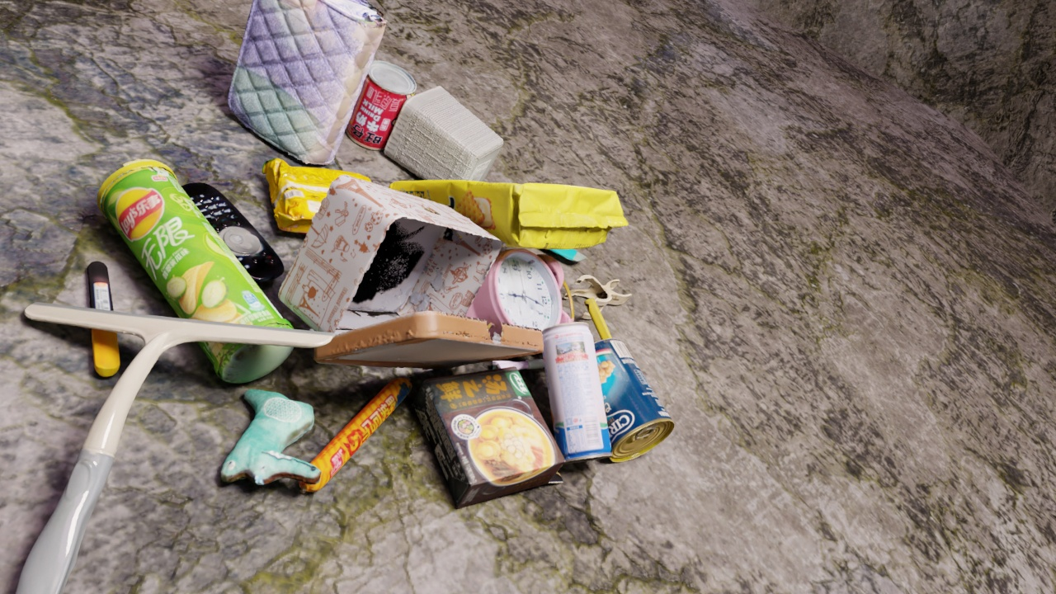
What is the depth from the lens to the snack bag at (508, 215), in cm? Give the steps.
Opposite edges: (388, 186), (617, 194)
Physical size across the line of sight ≈ 25.3 cm
Size in pixels = √((617 − 388)² + (194 − 186)²) = 229 px
Focal length ≈ 760 px
Distance from the camera = focal length × physical size ÷ size in pixels = 760 × 25.3 ÷ 229 = 84.0 cm
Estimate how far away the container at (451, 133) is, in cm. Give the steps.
Opposite edges: (399, 111), (488, 171)
Physical size across the line of sight ≈ 13.7 cm
Size in pixels = √((488 − 399)² + (171 − 111)²) = 107 px
Distance from the camera = focal length × physical size ÷ size in pixels = 760 × 13.7 ÷ 107 = 97.3 cm
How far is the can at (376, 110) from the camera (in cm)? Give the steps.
Opposite edges: (397, 66), (365, 147)
Physical size across the line of sight ≈ 11.0 cm
Size in pixels = √((397 − 365)² + (147 − 66)²) = 87 px
Distance from the camera = focal length × physical size ÷ size in pixels = 760 × 11.0 ÷ 87 = 96.1 cm
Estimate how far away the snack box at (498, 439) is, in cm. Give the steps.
Opposite edges: (462, 374), (513, 493)
Physical size across the line of sight ≈ 12.2 cm
Size in pixels = √((513 − 462)² + (493 − 374)²) = 129 px
Distance from the camera = focal length × physical size ÷ size in pixels = 760 × 12.2 ÷ 129 = 71.9 cm
